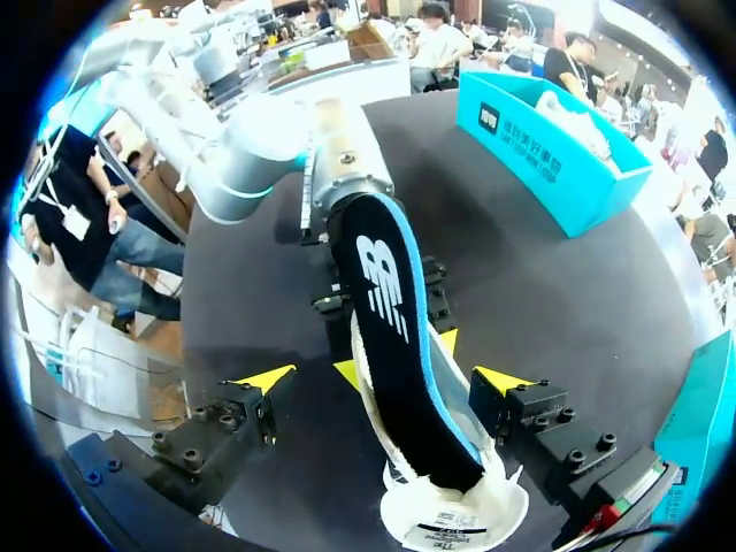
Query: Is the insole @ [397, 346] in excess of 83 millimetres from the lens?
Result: Yes.
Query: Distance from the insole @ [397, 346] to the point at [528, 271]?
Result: 251 millimetres.
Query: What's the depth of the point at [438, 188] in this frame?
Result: 364 millimetres.
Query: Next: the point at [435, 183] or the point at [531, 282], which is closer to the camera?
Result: The point at [531, 282].
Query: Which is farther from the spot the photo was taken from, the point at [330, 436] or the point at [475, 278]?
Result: The point at [475, 278].
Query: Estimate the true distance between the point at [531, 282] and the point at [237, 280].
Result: 423 millimetres.
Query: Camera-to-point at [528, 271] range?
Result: 287 millimetres.
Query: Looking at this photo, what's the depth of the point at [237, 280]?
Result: 322 millimetres.
